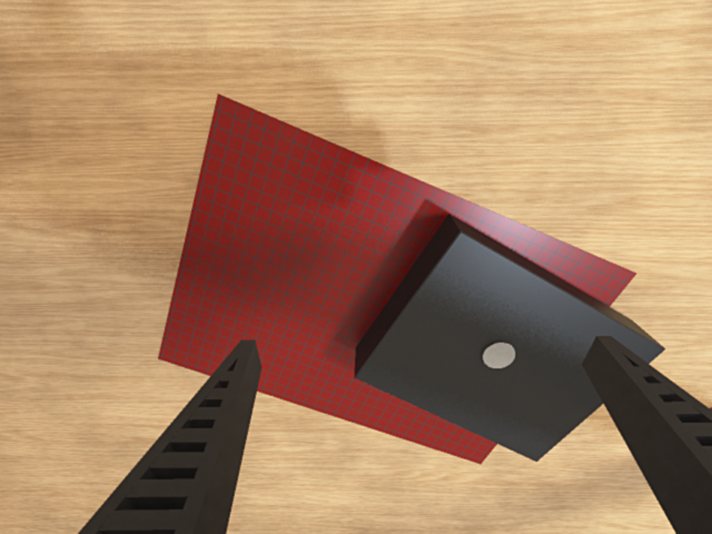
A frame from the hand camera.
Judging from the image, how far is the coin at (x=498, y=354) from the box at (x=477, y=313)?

Around 3.3 centimeters

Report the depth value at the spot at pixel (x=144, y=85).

Around 21.2 centimeters

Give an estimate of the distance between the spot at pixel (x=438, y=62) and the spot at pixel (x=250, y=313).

Around 20.1 centimeters

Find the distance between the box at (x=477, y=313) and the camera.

Around 22.5 centimeters

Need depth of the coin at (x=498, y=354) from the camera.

Around 23.5 centimeters

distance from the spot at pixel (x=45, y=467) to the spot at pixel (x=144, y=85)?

Around 36.9 centimeters

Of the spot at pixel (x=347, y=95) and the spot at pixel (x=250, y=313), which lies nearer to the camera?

The spot at pixel (x=347, y=95)

